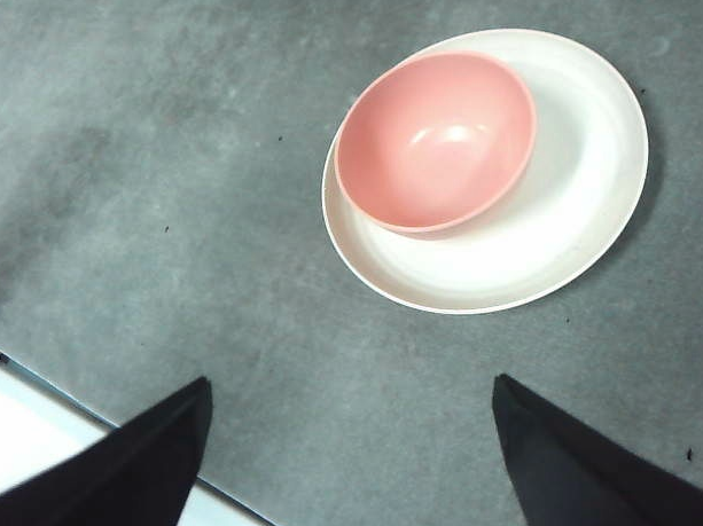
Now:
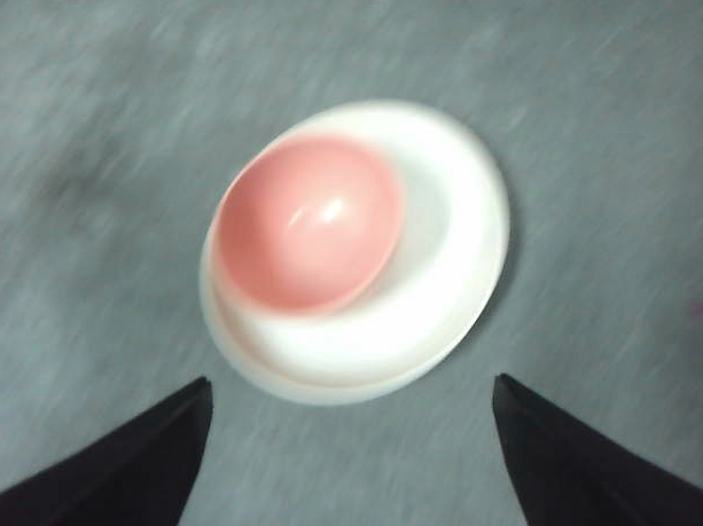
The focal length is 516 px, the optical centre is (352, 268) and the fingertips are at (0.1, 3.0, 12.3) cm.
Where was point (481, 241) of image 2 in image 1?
[617, 170]
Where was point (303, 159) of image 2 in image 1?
[431, 76]
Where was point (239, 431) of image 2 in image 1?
[349, 338]
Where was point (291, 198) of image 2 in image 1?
[416, 117]
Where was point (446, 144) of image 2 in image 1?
[583, 70]
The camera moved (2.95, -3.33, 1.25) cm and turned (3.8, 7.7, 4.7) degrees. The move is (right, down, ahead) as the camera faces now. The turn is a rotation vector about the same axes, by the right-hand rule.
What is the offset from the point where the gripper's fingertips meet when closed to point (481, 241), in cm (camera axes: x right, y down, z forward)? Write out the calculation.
Same point in image 1: (617, 170)
Lens distortion: small
Without the rotation = (617, 170) rotated by (-3.8, -7.7, -4.7) degrees = (525, 192)
Parallax in y = 192 − 241 = -49 px
Pixels from centre = 192 − 268 = -76 px
Depth = (focal length × move down − pixels from centre × move ahead) / parallax = (516 × (-3.33) − (-76) × 1.25) / (-49) = (-1718.28 − (-95)) / (-49) = -1623.28 / (-49) = 33.1 cm
Right of the camera = (x − centre x) × depth / focal length = (481 − 352) × 33.1 / 516 = 8.3 cm
Down from the camera = (y − centre y) × depth / focal length = (241 − 268) × 33.1 / 516 = -1.7 cm
From the fingertips = (right, down, depth) − fingertips = (8.3, -1.7, 33.1) − (0.1, 3.0, 12.3) = (8.2, -4.7, 20.8) cm
Between the fingers? no
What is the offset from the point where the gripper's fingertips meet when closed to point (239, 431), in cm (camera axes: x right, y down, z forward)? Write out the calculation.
Same point in image 1: (349, 338)
Lens distortion: small
Without the rotation = (349, 338) rotated by (-3.8, -7.7, -4.7) degrees = (286, 377)
Parallax in y = 377 − 431 = -54 px
Pixels from centre = 377 − 268 = 109 px
Depth = (focal length × move down − pixels from centre × move ahead) / parallax = (516 × (-3.33) − 109 × 1.25) / (-54) = (-1718.28 − 136.25) / (-54) = -1854.53 / (-54) = 34.3 cm
Right of the camera = (x − centre x) × depth / focal length = (239 − 352) × 34.3 / 516 = -7.5 cm
Down from the camera = (y − centre y) × depth / focal length = (431 − 268) × 34.3 / 516 = 10.8 cm
From the fingertips = (right, down, depth) − fingertips = (-7.5, 10.8, 34.3) − (0.1, 3.0, 12.3) = (-7.6, 7.8, 22.0) cm
Between the fingers? no
